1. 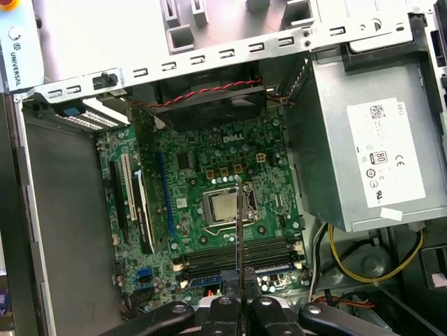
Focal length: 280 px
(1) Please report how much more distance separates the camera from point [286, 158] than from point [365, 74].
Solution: 14.2 centimeters
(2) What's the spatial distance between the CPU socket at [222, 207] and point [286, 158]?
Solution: 10.3 centimeters
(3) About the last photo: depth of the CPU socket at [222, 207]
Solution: 34.9 centimeters
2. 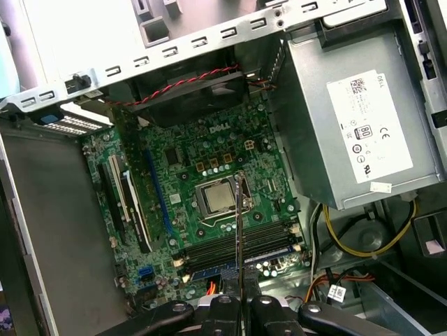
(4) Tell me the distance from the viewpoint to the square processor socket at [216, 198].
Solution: 34.9 centimeters
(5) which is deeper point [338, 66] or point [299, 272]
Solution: point [299, 272]
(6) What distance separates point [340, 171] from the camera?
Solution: 20.6 centimeters
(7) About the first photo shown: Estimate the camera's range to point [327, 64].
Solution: 21.3 centimeters
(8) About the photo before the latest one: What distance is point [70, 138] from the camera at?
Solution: 32.0 centimeters
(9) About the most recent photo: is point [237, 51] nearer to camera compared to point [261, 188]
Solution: yes
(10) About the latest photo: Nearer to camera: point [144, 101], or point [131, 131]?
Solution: point [144, 101]
